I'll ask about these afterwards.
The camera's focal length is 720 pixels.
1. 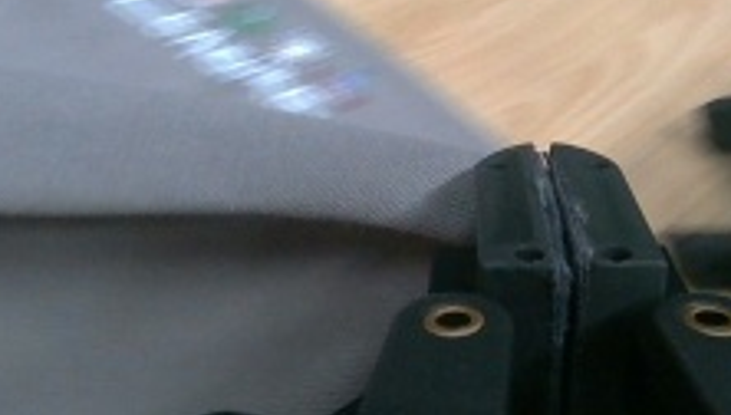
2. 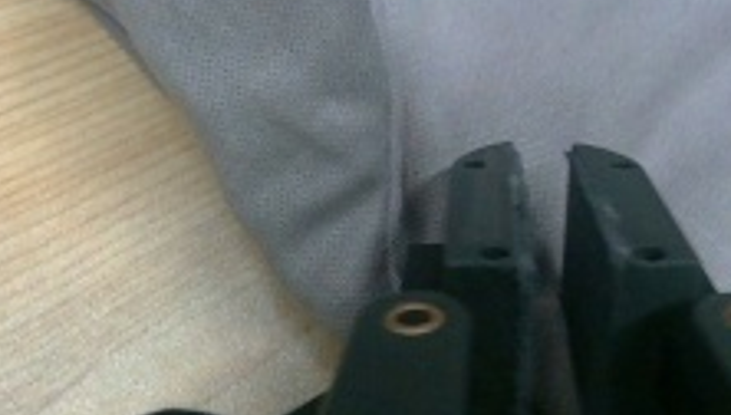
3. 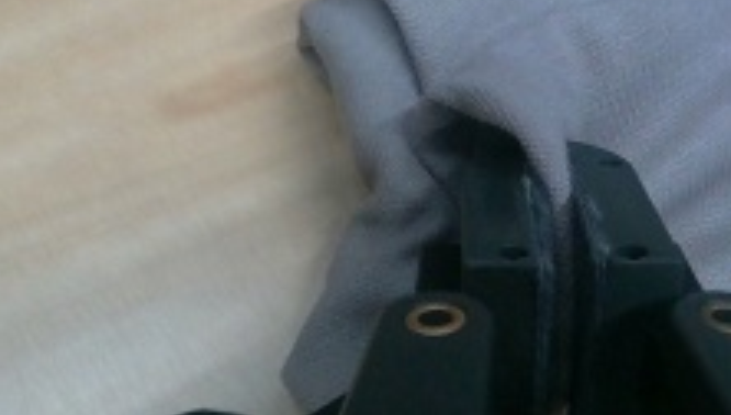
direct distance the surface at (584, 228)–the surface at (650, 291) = 1 centimeter
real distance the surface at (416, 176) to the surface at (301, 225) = 3 centimeters
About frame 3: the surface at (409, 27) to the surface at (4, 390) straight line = 8 centimeters
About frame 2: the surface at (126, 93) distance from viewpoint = 13 centimeters
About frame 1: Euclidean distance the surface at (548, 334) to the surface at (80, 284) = 15 centimeters
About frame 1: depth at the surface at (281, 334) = 20 centimeters
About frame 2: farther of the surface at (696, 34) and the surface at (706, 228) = The surface at (696, 34)
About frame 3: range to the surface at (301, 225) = 12 centimeters
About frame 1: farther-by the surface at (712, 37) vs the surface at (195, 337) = 14 centimeters
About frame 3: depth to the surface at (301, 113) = 13 centimeters
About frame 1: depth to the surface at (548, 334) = 8 centimeters
